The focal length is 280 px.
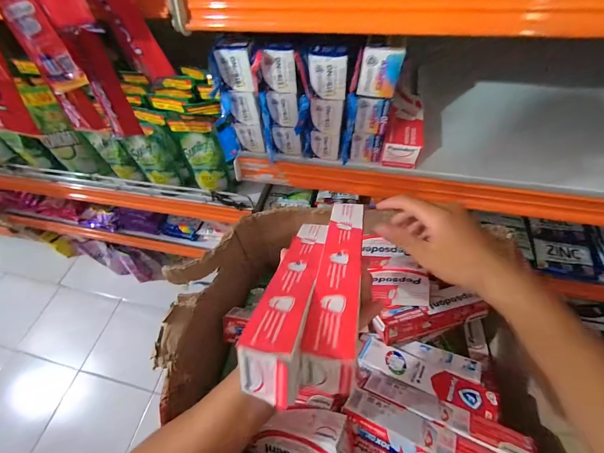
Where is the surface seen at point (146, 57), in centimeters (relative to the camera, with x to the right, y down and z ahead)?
(-14.3, -15.5, 25.5)

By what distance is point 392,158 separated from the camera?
1.134ft

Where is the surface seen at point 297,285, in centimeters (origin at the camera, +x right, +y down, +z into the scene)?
(-0.4, 4.9, 23.3)

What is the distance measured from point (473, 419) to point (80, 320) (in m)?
1.735

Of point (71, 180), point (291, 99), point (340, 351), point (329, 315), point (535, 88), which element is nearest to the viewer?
point (340, 351)

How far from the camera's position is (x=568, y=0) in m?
0.189

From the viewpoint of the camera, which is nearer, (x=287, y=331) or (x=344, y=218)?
(x=287, y=331)

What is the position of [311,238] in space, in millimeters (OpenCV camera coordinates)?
(10, 14, 312)

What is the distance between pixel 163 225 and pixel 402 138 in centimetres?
63.3

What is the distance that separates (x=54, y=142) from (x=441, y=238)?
679 mm

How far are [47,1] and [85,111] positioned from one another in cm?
10.3

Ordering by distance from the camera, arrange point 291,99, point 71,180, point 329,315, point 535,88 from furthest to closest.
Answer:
1. point 71,180
2. point 535,88
3. point 291,99
4. point 329,315

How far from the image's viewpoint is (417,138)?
13.21 inches

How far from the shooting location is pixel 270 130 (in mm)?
361

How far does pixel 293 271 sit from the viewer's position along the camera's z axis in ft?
0.823

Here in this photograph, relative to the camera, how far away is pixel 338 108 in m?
0.313

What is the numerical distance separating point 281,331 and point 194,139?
15.38 inches

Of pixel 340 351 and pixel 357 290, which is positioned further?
pixel 357 290

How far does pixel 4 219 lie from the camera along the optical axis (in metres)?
0.875

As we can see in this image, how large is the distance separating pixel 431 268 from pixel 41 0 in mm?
387

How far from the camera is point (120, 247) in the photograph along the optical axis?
3.005 feet

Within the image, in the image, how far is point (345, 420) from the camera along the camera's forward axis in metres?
0.302

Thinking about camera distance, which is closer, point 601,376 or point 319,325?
point 319,325
